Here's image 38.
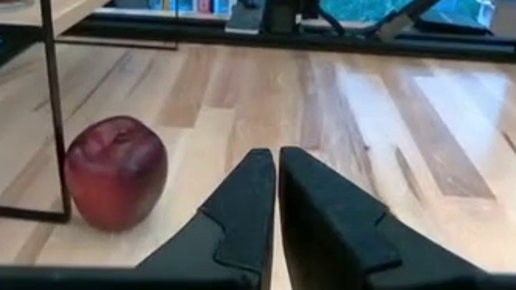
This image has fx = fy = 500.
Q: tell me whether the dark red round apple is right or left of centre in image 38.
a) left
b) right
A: a
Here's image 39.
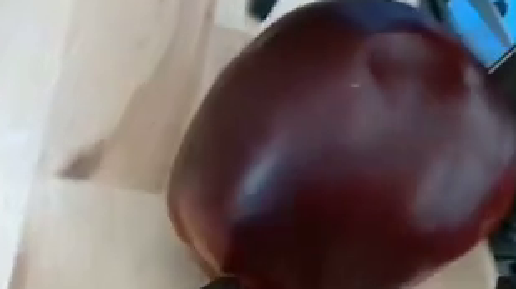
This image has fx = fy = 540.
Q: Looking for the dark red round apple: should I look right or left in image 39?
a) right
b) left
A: a
